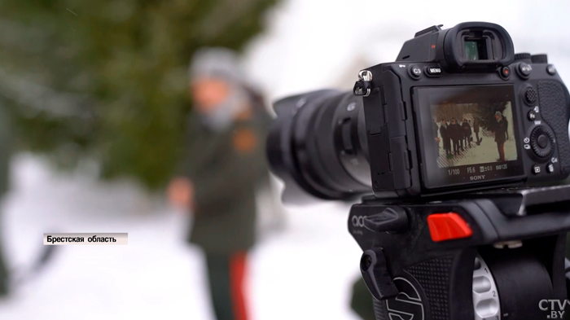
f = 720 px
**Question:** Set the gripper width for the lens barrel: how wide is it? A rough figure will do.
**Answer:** About 8 centimeters.

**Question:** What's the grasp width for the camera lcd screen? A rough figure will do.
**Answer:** About 7 centimeters.

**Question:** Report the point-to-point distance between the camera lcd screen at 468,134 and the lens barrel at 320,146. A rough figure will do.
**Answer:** About 14 centimeters.

